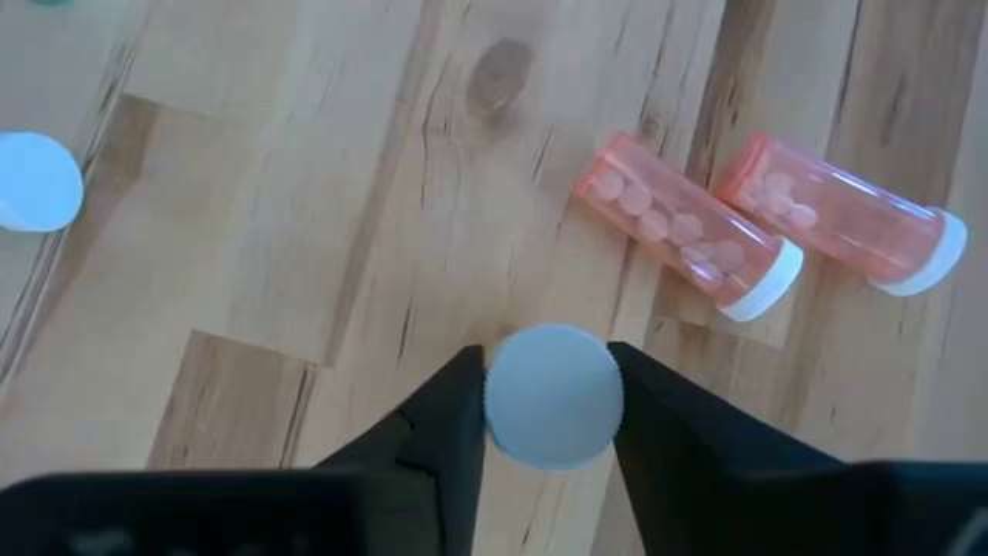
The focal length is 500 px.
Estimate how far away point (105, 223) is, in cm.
14.8
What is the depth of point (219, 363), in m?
0.146
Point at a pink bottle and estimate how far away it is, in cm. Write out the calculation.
Pixel: (738, 263)
Endpoints: (597, 157), (780, 294)
Span in the image = √((780 - 597)² + (294 - 157)²) = 229 px
Real span ≈ 6.5 cm
Distance = focal length · real span / span in the image = 500 · 6.5 / 229 = 14.2 cm
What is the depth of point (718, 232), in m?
0.149
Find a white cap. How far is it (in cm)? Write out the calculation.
Pixel: (553, 388)
Endpoints: (554, 325), (554, 468)
Span in the image = 468 - 325 = 143 px
Real span ≈ 2.5 cm
Distance = focal length · real span / span in the image = 500 · 2.5 / 143 = 8.7 cm
